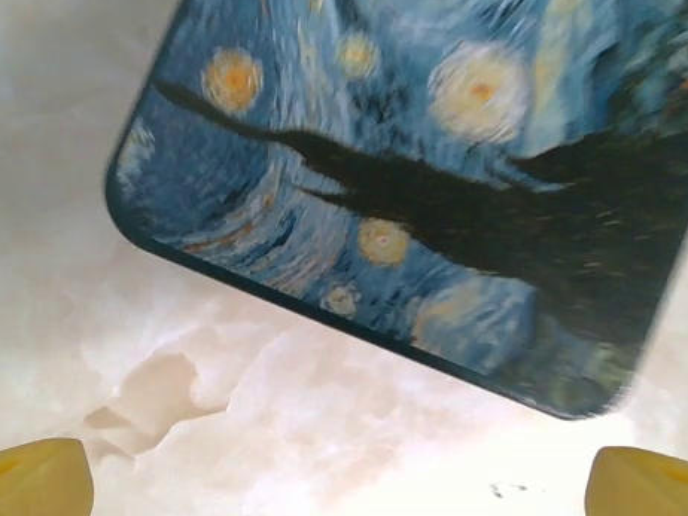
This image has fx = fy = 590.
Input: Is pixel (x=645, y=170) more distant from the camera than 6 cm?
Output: yep
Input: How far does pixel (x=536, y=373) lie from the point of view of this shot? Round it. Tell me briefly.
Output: 13 cm, roughly.
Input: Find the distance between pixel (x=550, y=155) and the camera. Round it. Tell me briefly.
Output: Close to 13 cm.
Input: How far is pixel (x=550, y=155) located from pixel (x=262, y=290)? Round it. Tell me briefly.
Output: 7 cm
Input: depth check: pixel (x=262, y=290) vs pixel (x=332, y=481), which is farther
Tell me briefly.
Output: That's pixel (x=332, y=481).
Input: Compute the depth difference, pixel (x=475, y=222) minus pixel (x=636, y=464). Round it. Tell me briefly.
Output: Pixel (x=475, y=222) is 5 cm farther back.
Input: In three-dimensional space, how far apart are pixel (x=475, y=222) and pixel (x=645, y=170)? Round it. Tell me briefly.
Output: They're about 4 cm apart.
